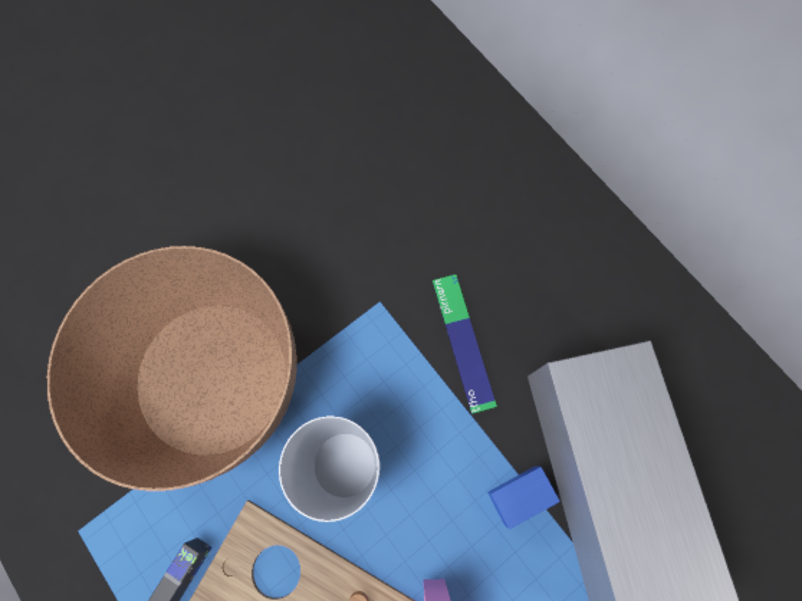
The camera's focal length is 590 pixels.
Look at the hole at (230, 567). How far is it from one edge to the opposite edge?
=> 2 centimeters.
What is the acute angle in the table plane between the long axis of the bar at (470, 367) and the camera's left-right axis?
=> 75°.
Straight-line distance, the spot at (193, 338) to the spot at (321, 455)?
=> 21 centimeters.
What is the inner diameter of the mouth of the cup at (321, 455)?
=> 9 centimeters.
